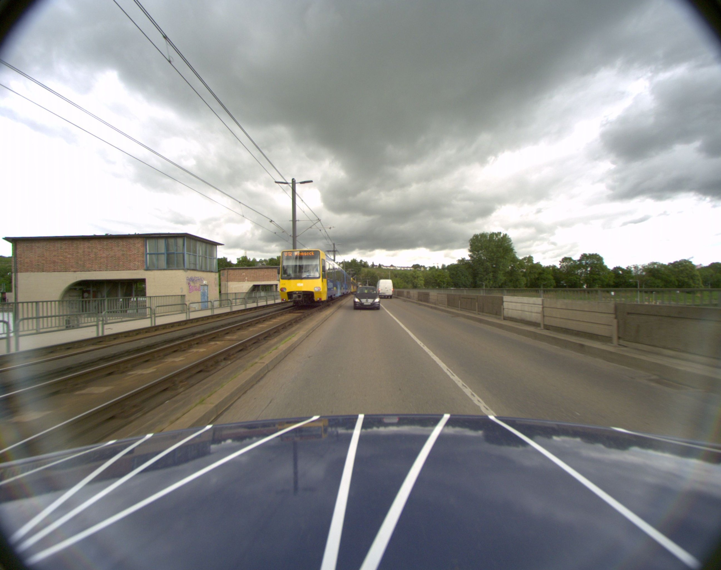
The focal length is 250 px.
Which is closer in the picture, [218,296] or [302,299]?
[302,299]

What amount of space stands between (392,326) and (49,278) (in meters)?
24.1

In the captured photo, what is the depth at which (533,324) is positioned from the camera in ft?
25.5

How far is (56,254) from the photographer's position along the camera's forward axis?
57.5 feet

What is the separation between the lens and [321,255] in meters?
14.8

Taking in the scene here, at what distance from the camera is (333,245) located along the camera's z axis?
47.1 metres

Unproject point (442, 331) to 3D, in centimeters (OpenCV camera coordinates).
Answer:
(292, 158, 917)

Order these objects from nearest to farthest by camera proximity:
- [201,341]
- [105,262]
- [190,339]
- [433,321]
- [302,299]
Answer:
[201,341] → [190,339] → [433,321] → [302,299] → [105,262]

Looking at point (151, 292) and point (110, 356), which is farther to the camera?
point (151, 292)

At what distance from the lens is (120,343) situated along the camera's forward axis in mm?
7692

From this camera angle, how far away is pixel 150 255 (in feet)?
57.9

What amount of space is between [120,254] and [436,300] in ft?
72.9

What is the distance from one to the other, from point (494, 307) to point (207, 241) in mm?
19952

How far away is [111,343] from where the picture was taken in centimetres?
753

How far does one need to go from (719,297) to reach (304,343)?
29.5 ft

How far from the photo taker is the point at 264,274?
1762 inches

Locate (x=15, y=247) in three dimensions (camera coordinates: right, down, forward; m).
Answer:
(-24.01, -2.77, 17.58)

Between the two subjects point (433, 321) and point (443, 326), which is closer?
point (443, 326)

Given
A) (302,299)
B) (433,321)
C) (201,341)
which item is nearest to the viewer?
(201,341)

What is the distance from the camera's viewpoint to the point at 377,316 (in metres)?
14.2

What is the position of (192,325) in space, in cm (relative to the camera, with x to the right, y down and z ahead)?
(-737, 165, 1100)

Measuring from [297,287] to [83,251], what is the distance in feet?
52.6

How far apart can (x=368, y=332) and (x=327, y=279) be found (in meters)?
7.14
